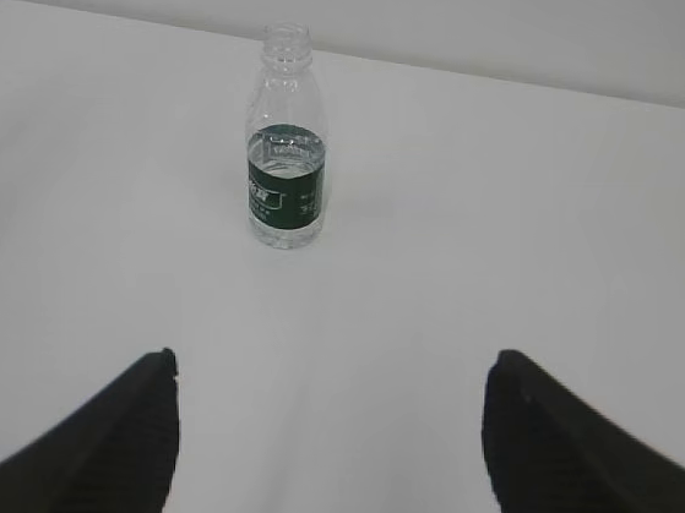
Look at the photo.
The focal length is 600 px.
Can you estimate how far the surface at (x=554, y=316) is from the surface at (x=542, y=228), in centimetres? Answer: 9cm
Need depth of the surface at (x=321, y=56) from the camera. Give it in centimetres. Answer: 68cm
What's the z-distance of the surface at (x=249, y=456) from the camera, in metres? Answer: 0.36m
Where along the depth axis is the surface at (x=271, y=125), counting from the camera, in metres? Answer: 0.41m
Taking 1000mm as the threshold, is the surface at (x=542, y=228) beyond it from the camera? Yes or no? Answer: no
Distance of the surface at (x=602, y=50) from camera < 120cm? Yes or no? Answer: yes
